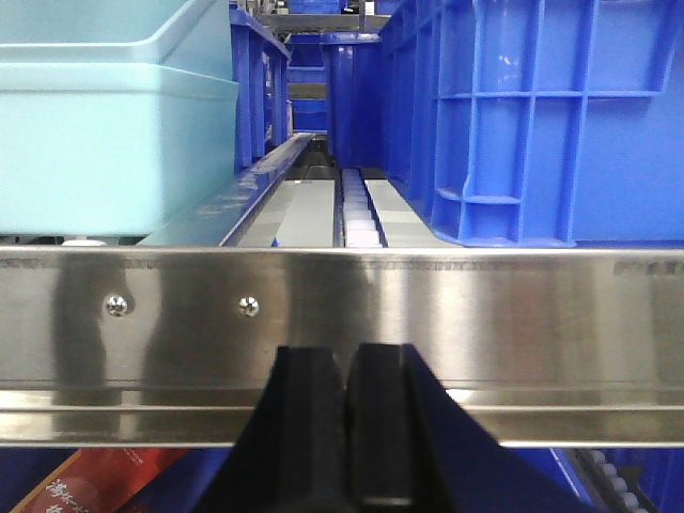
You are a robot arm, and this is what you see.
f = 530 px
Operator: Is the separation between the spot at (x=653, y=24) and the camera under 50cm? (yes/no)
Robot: yes
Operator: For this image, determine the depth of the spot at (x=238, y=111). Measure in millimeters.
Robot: Approximately 526mm.
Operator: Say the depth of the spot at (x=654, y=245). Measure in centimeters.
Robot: 30.7cm.
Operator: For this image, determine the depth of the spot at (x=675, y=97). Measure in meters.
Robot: Roughly 0.274m from the viewpoint.
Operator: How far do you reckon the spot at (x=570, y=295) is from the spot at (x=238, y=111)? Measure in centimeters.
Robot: roughly 38.8cm
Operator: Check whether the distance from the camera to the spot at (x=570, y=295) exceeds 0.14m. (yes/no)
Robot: yes
